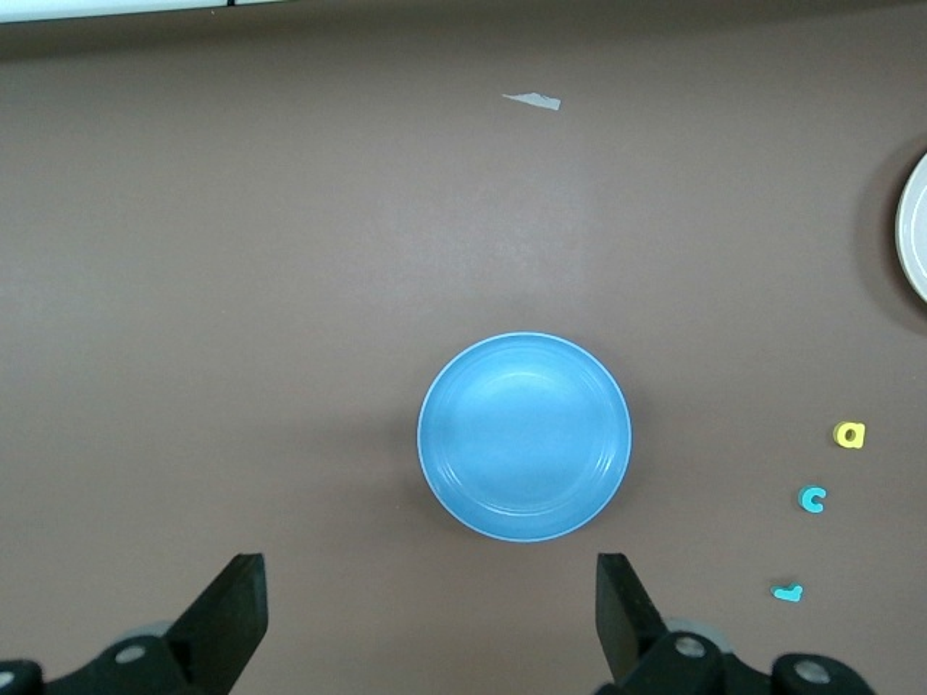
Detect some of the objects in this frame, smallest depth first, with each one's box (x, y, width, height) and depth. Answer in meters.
1. white tape piece: [503, 93, 59, 18]; 0.527 m
2. blue plate: [417, 333, 215, 209]; 0.540 m

